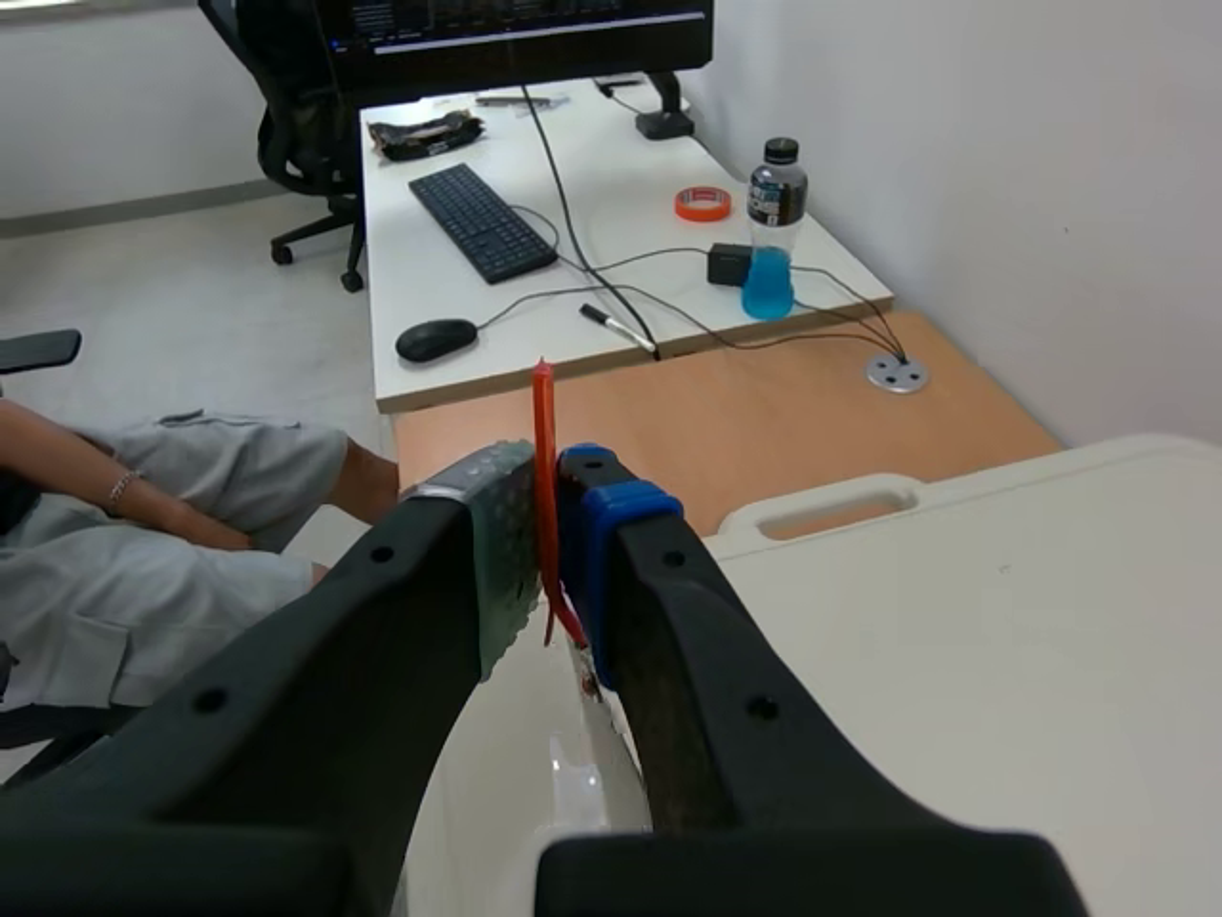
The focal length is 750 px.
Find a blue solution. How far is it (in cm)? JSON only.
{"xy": [770, 281], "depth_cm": 96.4}
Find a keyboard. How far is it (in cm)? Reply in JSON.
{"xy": [489, 234], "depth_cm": 115.6}
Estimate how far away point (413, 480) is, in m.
0.81
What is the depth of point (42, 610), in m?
0.85
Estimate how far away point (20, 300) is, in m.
2.53
